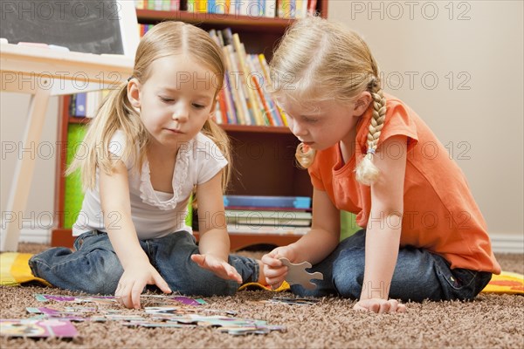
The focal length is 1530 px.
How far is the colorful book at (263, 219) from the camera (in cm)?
360.9
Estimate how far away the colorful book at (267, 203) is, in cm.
361.2
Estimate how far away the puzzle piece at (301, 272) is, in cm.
249.2
